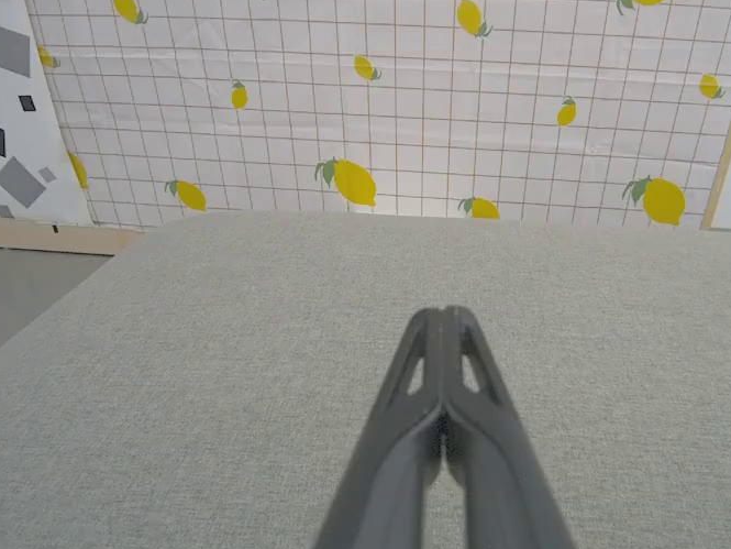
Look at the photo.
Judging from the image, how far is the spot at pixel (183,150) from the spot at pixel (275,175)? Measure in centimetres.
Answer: They're about 18.5 cm apart.
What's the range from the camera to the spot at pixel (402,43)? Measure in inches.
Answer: I'd say 35.8 in.
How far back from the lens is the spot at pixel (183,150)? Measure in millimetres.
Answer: Close to 1093 mm.
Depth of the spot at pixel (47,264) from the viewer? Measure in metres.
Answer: 1.263 m, roughly.
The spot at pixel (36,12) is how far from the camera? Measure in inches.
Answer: I'd estimate 39.6 in.
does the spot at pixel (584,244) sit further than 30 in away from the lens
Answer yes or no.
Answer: No
